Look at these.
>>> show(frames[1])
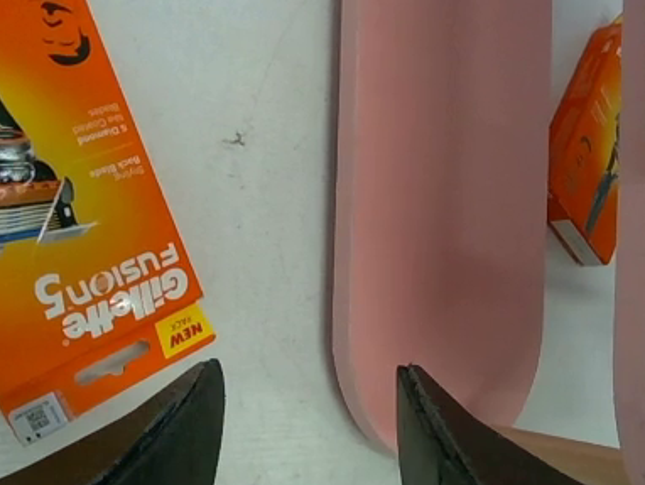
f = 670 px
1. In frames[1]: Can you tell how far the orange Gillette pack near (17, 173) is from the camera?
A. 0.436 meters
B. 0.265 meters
B.
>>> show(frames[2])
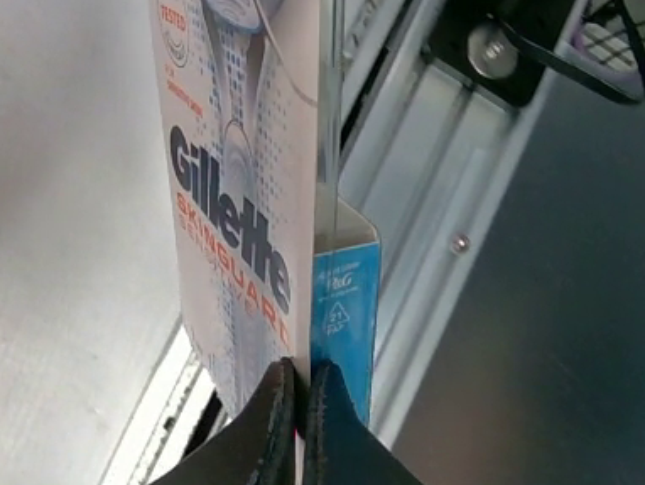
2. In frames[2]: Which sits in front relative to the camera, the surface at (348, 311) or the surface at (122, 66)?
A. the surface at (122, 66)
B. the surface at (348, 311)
B.
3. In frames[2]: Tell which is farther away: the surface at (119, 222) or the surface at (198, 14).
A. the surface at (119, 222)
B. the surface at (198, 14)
A.
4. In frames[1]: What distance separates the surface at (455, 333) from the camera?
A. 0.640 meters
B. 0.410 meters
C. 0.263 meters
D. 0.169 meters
B.
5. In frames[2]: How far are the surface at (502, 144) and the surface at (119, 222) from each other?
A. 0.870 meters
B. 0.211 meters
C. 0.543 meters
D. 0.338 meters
B.
